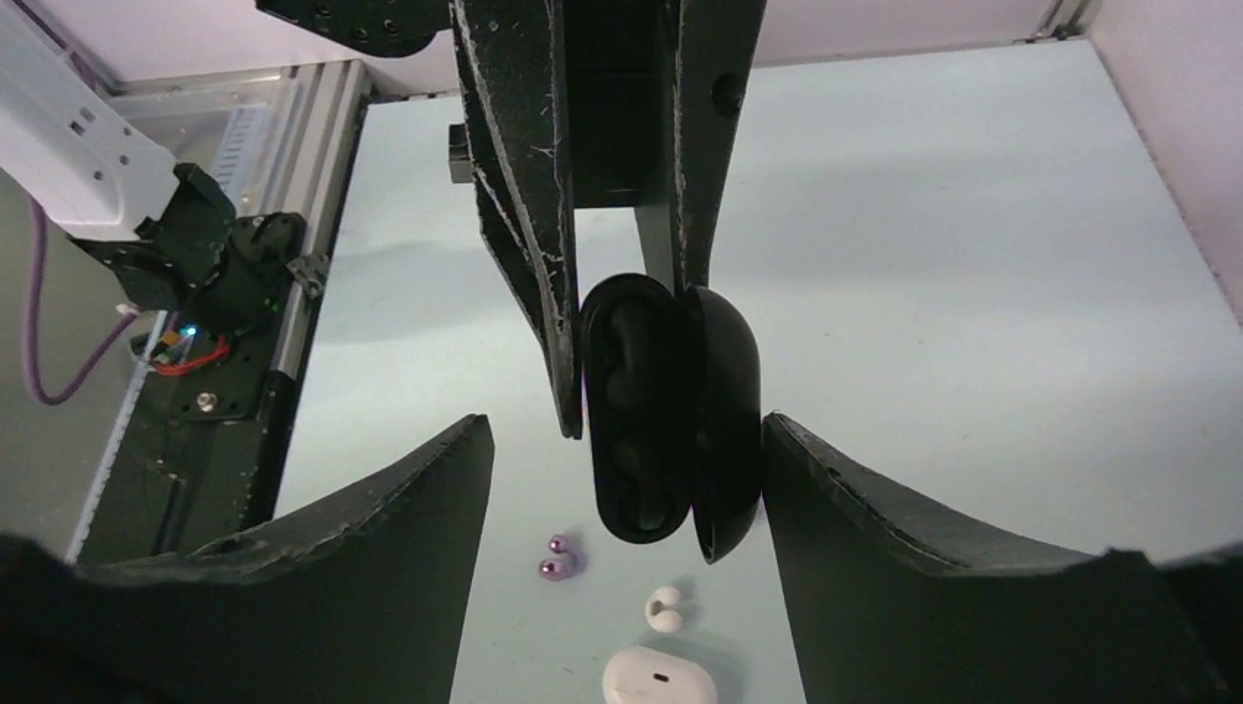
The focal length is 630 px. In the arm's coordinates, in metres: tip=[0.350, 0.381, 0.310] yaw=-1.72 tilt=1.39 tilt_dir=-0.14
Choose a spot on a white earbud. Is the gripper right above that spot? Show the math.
White earbud: pixel (658, 609)
Where the gripper would land: (624, 427)
Offset right in the image ≈ 0.003 m
Offset up in the image ≈ -0.007 m
Image right, in the arm's axes = (cos(yaw), sin(yaw)) = (cos(-1.72), sin(-1.72)) = (-0.149, -0.989)
Image up, in the arm's axes = (-sin(yaw), cos(yaw)) = (0.989, -0.149)
Move = offset right × image right + offset up × image up = 0.003 × (-0.149, -0.989) + (-0.007) × (0.989, -0.149) = (-0.007, -0.002) m
Goal = tip + move = (0.350, 0.381) + (-0.007, -0.002) = (0.343, 0.379) m
Distance to move = √((-0.007)² + (-0.002)²) = 0.007 m
Lined up (within 0.02 m)? 0.007 < 0.02, so yes
